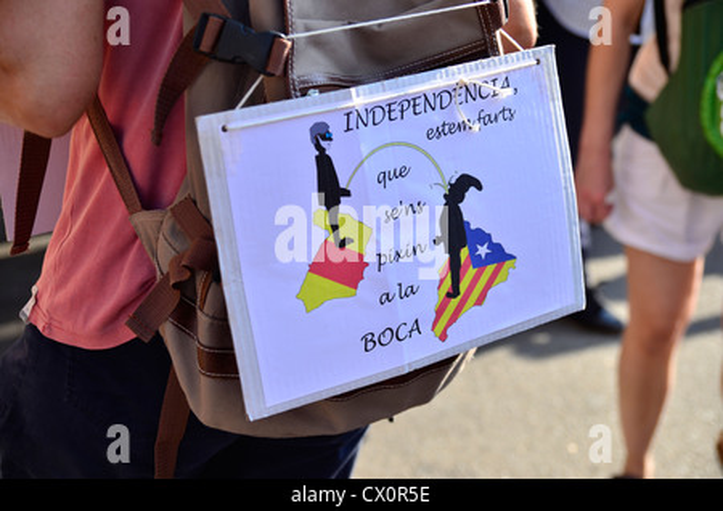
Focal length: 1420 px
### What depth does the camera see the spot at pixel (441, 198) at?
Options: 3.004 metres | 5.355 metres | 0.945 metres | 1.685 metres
1.685 metres

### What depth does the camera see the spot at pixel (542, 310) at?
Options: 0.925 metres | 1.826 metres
1.826 metres

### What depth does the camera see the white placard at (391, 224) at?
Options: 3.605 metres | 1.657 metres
1.657 metres

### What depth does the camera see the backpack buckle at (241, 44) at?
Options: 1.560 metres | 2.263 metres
1.560 metres

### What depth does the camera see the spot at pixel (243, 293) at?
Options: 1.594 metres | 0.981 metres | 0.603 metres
1.594 metres

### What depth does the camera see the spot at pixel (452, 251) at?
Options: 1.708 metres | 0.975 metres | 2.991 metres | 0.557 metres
1.708 metres

